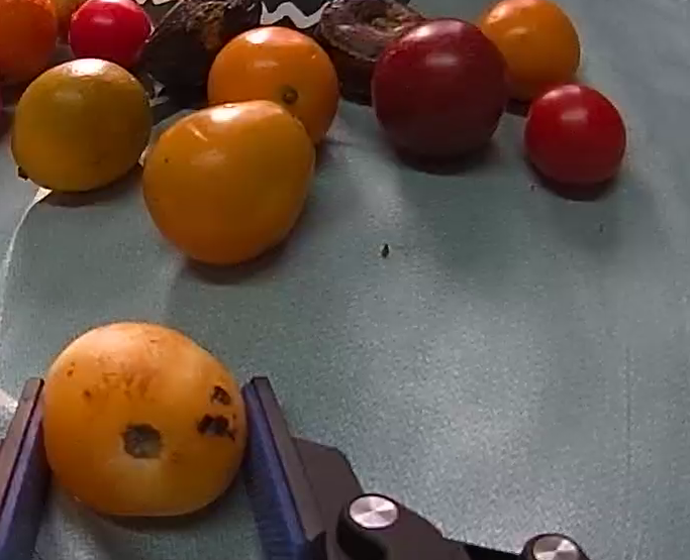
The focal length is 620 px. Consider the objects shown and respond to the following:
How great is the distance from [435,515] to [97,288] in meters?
0.099

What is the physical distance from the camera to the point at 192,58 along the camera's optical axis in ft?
0.577

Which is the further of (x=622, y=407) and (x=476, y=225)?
(x=476, y=225)

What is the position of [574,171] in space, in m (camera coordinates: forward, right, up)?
(0.165, 0.066, 0.028)

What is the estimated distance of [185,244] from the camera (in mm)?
142

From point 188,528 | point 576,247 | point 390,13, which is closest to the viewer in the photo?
point 188,528

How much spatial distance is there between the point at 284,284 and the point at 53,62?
0.465 feet

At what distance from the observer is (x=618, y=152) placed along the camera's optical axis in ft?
0.536

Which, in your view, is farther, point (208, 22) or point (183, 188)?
point (208, 22)

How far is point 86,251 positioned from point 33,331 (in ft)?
0.090

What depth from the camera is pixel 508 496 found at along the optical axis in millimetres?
115

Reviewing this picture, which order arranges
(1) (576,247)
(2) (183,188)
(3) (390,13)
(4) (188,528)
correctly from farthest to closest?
(3) (390,13) → (1) (576,247) → (2) (183,188) → (4) (188,528)

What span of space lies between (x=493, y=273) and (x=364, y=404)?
4.8 centimetres

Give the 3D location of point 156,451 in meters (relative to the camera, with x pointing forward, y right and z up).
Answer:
(0.097, -0.030, -0.029)

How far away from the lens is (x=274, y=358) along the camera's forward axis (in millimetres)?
138

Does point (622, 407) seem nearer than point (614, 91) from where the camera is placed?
Yes

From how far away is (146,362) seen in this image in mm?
102

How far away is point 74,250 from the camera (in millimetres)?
156

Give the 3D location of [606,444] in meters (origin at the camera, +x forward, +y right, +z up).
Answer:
(0.122, 0.058, -0.034)

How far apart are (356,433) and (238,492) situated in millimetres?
27

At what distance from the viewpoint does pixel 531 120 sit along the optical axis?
0.169 meters

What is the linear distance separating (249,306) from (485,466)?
67mm

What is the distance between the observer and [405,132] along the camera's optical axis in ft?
0.552
